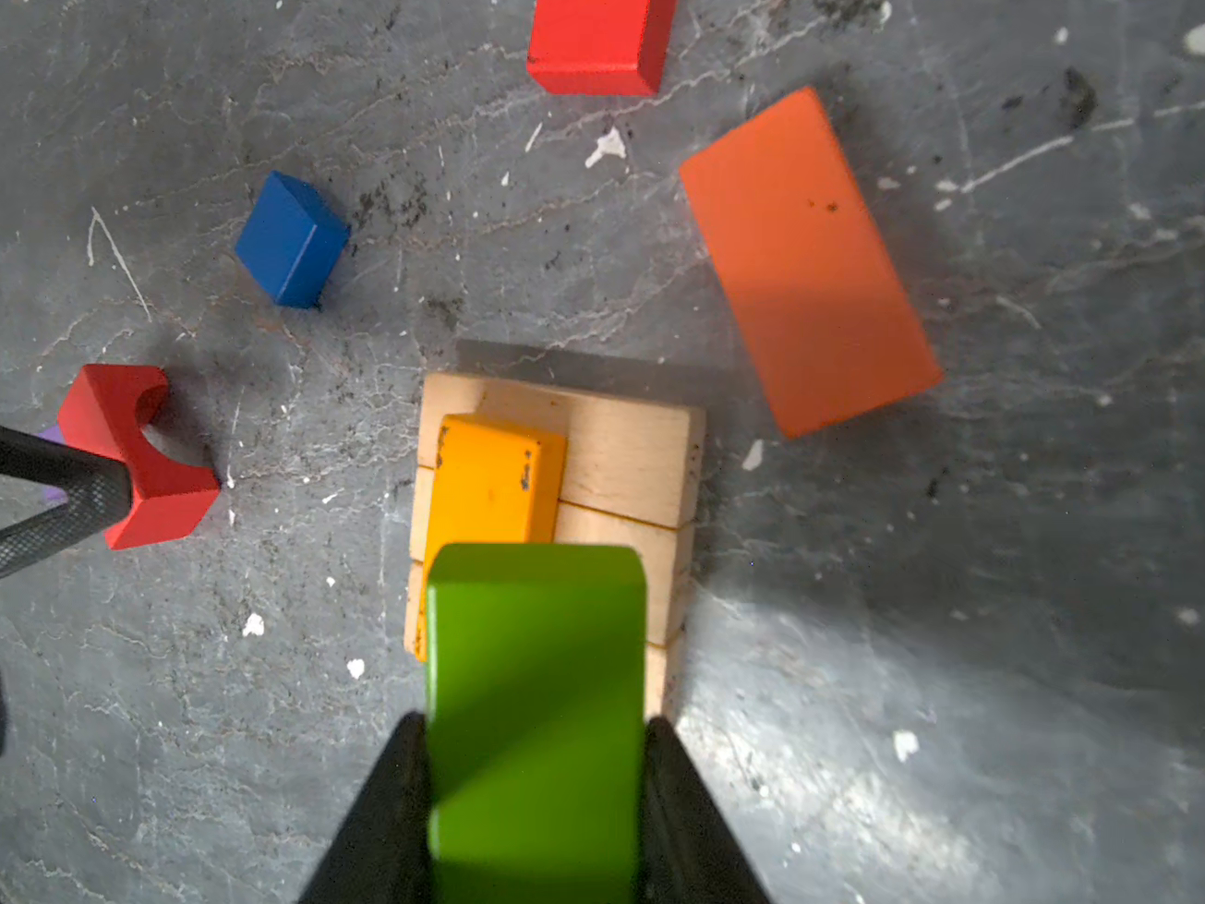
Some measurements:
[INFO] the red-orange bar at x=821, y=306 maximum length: 5.9 cm
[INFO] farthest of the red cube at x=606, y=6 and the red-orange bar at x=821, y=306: The red cube
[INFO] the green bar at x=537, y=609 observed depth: 8.0 cm
